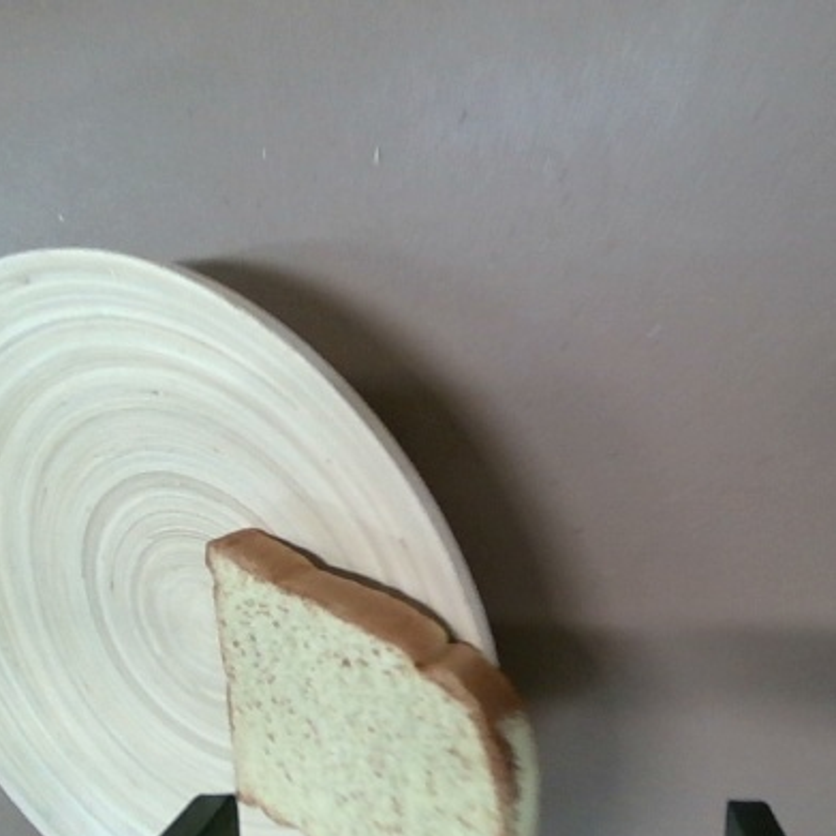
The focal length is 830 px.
For the plate at (95, 411) to get to the bread, it must be dragged across the image to the right.
The vertical direction in the picture that takes the bread to the plate at (95, 411) is up.
